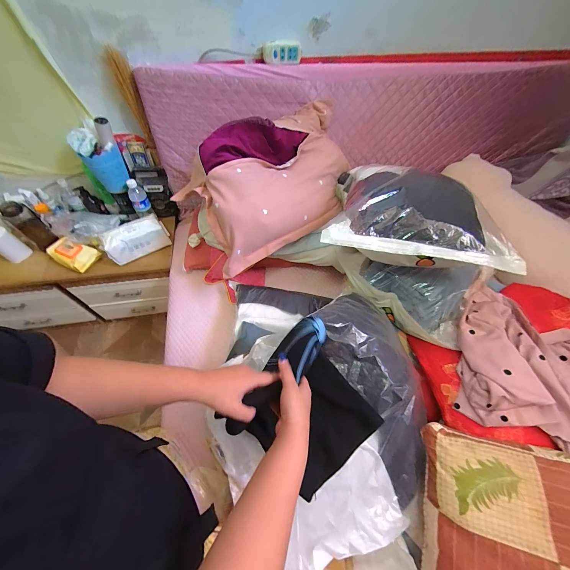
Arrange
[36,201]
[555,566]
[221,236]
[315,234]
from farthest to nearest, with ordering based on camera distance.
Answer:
[36,201]
[315,234]
[221,236]
[555,566]

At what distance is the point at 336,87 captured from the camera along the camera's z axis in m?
0.841

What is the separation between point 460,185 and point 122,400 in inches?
34.83

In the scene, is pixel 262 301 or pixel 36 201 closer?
pixel 262 301

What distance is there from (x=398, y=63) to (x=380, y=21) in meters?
0.189

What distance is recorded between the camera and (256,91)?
838 mm

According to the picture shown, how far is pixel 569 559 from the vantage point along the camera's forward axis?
1.307 feet

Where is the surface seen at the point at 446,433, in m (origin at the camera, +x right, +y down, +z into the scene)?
(0.336, 0.307, 0.521)

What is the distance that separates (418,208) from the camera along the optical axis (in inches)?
24.01

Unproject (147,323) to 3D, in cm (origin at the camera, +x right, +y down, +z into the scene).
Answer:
(-74.3, 21.0, 135.6)

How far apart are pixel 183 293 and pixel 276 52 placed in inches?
32.70

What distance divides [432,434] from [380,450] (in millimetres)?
112

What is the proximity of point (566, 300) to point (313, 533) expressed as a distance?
38.18 inches

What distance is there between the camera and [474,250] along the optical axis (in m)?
0.581

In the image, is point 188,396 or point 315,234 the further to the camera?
point 315,234

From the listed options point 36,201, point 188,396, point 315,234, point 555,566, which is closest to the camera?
point 188,396

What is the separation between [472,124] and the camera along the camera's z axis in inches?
39.10

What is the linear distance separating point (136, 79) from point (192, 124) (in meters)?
0.189

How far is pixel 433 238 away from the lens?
595mm

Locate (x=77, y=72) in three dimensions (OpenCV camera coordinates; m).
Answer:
(-0.673, -0.686, 0.813)

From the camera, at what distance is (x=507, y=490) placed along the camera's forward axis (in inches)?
17.40

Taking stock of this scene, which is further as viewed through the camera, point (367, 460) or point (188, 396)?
point (367, 460)

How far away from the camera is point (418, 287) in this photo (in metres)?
0.736
